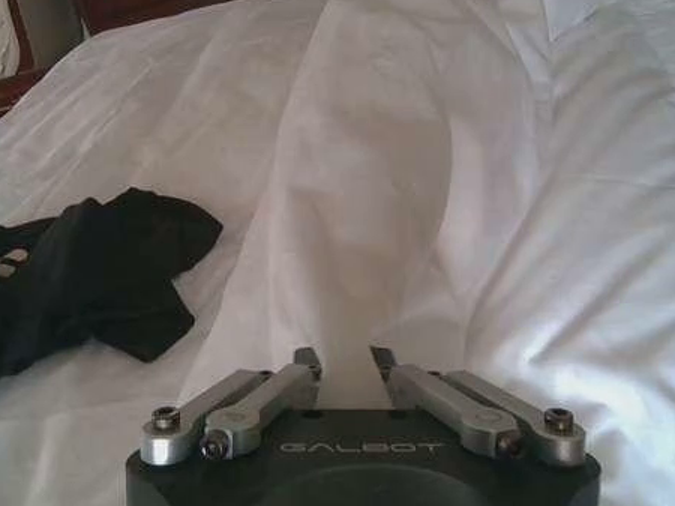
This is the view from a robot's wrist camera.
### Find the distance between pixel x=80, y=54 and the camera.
59.5 in.

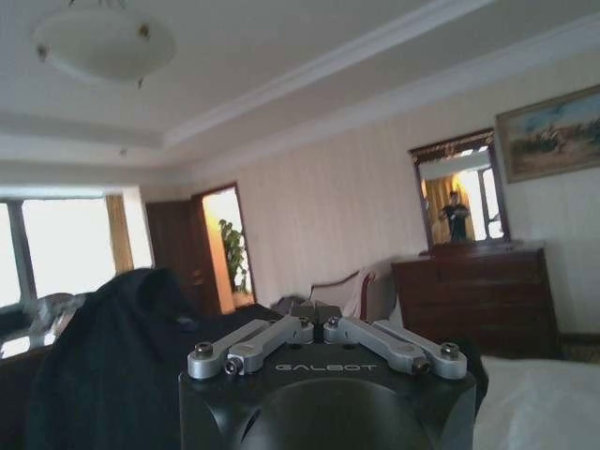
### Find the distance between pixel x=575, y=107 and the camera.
108.8 in.

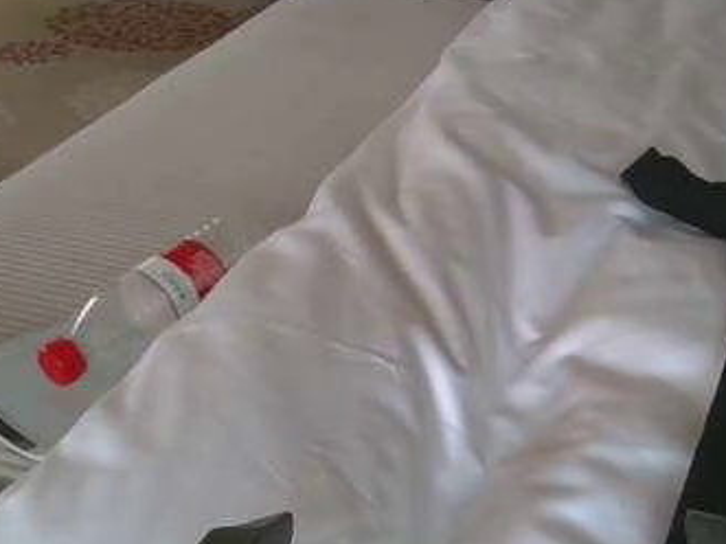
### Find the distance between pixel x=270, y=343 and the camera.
15.6 in.

